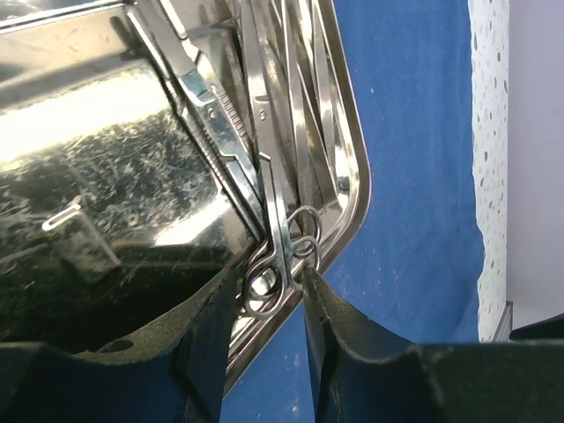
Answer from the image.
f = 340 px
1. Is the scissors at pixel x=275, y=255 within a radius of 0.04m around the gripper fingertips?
Yes
